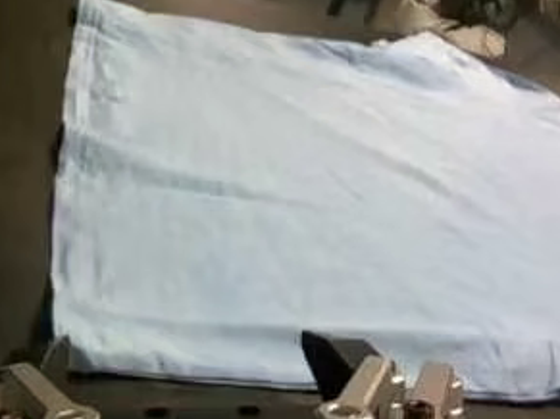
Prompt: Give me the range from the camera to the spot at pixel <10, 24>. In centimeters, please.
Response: 45.9 centimeters

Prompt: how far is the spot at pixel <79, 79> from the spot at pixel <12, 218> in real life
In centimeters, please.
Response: 15.8 centimeters

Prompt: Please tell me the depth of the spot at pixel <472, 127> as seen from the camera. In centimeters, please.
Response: 61.4 centimeters

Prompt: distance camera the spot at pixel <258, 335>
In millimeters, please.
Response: 311 millimeters

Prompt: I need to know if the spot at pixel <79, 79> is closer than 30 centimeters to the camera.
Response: no

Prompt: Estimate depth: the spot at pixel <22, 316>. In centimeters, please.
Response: 26.5 centimeters

